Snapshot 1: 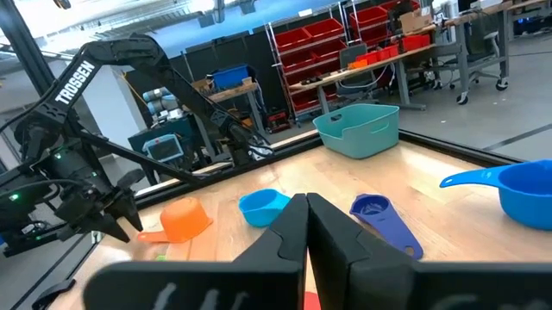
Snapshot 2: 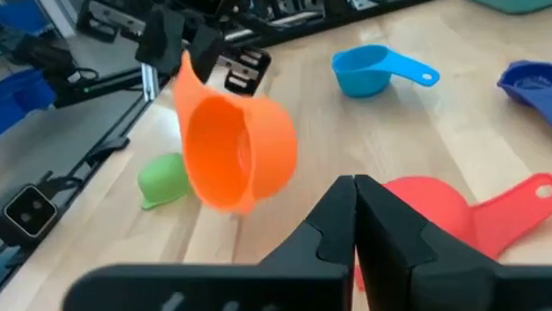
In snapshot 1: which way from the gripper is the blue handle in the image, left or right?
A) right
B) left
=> A
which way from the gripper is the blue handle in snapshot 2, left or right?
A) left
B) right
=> B
